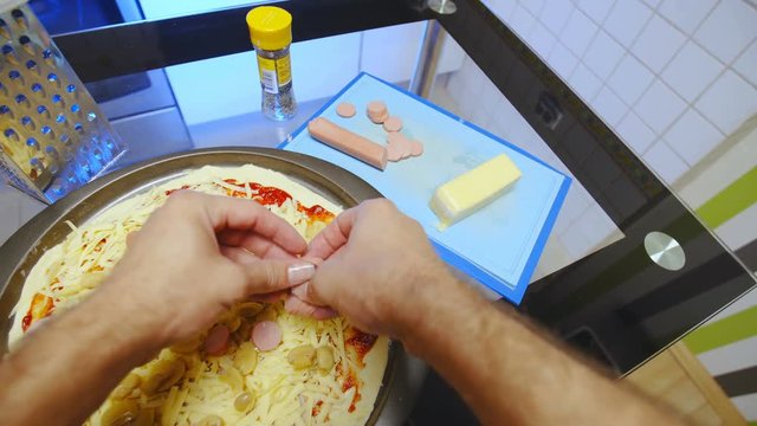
Edge to edge, the stick of butter at (473, 189) spans 0.043 meters.
Measured from the camera, the stick of butter at (473, 189) is 0.552 meters away.
The Euclidean distance from the blue mat at (445, 159) to the stick of butter at (473, 189) measures 0.082 meters.
Physically, the spice jar at (273, 59) is about 0.124 meters in length.
From the lens, the spice jar at (273, 59) is about 0.526 meters away.
